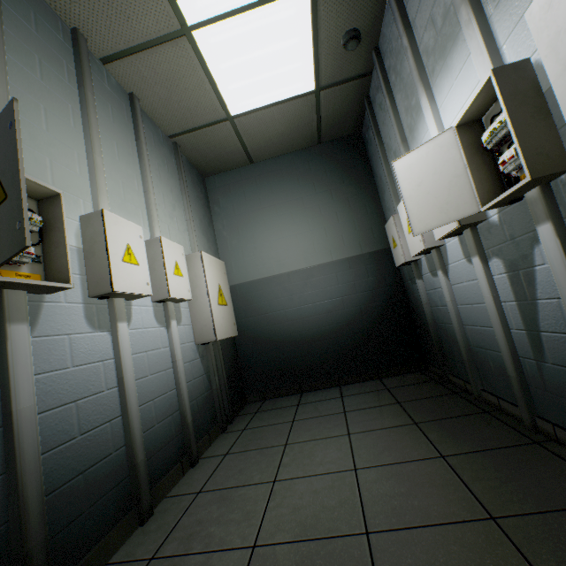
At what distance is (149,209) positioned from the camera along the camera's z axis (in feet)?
8.05

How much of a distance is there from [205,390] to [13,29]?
9.22ft

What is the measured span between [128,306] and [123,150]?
132 cm

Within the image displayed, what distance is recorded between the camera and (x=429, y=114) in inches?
77.2

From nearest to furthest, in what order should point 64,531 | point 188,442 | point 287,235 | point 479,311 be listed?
point 64,531 < point 479,311 < point 188,442 < point 287,235

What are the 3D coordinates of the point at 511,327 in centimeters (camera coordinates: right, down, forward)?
(137, 27, 170)

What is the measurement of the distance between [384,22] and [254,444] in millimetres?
3769

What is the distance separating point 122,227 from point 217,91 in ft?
6.19

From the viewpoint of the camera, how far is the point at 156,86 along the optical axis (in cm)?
261

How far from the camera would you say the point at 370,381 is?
3.53m

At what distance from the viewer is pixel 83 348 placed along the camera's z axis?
1.52 m

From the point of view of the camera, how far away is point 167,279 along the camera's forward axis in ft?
7.28

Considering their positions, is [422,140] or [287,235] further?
[287,235]

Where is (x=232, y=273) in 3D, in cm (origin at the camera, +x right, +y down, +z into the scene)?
(-73, -13, 404)

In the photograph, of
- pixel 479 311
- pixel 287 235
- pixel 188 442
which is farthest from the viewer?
pixel 287 235

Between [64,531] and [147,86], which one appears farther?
[147,86]

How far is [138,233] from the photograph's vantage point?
198 cm

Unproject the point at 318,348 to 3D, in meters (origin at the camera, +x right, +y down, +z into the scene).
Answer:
(0.47, 0.86, 3.74)

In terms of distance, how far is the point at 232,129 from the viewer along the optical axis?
337cm

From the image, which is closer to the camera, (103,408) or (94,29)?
(103,408)

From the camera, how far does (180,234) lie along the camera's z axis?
9.87 ft

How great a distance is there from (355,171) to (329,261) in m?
1.31

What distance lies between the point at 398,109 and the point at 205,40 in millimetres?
1743
